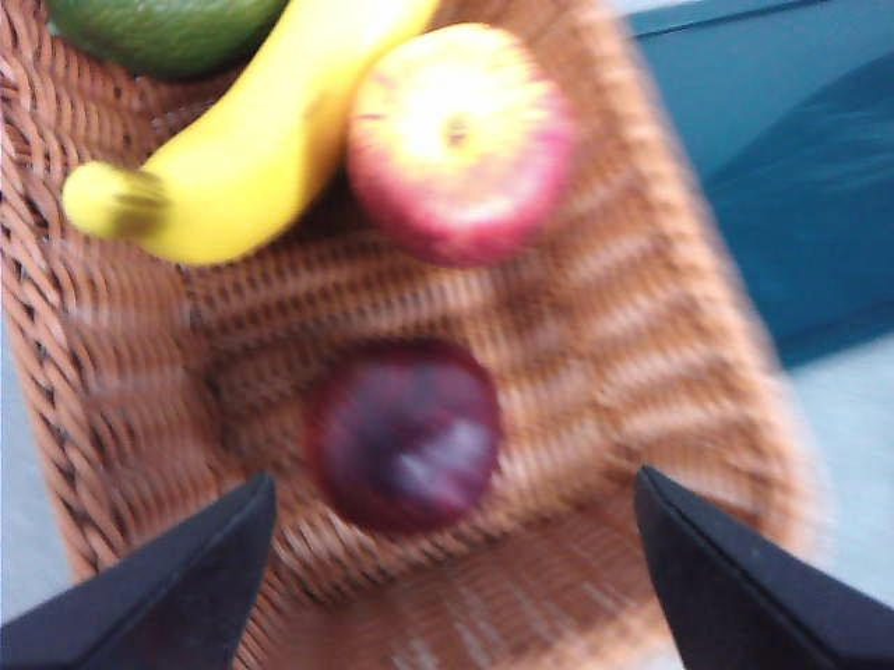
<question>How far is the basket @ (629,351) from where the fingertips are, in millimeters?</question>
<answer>About 116 millimeters</answer>
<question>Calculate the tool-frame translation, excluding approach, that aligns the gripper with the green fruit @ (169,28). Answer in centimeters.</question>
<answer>9.3 centimeters to the left; 9.2 centimeters up</answer>
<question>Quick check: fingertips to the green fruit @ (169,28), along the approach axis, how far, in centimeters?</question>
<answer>About 11.9 centimeters</answer>
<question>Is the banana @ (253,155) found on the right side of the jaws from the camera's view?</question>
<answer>No</answer>
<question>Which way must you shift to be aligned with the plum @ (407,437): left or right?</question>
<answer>Left</answer>
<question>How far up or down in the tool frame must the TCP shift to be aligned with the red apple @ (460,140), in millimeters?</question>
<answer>60 millimeters up</answer>
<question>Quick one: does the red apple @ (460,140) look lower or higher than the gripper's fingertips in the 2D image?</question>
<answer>Higher</answer>
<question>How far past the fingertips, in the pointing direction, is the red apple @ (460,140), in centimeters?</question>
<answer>About 8.5 centimeters</answer>
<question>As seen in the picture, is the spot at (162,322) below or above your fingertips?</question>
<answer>Above</answer>
